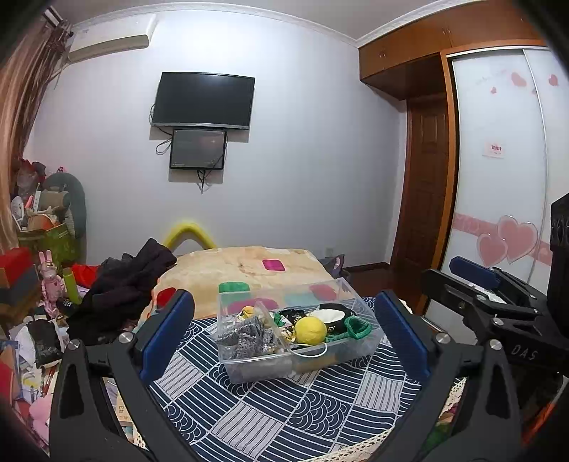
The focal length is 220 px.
What's the depth of point <247, 411> in this frame (inches)? Digits only.
=> 8.8
What's the depth of point <244, 274> in this frame (inches)? Digits only.
=> 31.3
What's the depth of point <381, 152> in this frame (inches)? Digits only.
=> 81.2
What's the depth of point <305, 179> in this frame (inches)? Digits only.
=> 71.6
What's the depth of point <196, 310> in this frame (inches)? Digits only.
=> 23.6
What's the depth of point <447, 199> in this frame (inches)? Digits only.
=> 43.7
